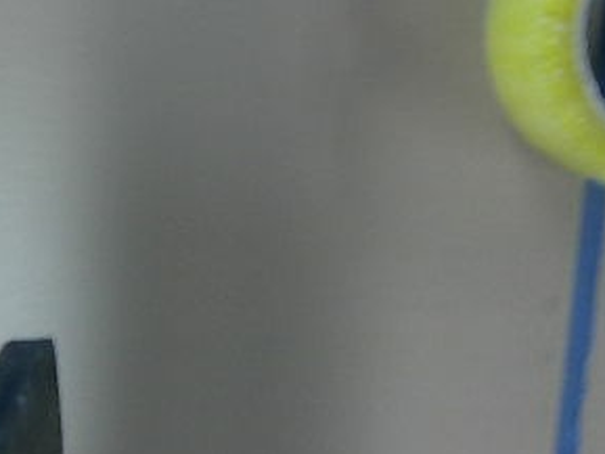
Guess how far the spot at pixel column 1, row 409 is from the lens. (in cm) 12.5 cm
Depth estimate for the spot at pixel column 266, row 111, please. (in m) 0.346 m
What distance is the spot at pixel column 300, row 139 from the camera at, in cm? 34.9 cm
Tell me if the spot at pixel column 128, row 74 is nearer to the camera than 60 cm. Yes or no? yes
